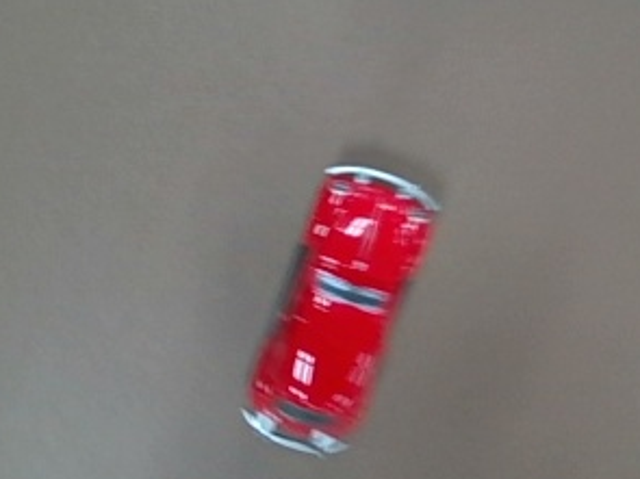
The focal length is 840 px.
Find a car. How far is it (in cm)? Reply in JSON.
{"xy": [372, 224], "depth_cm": 30.8}
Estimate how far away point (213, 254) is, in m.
0.329
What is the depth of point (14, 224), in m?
0.318
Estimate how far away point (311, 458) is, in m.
0.353
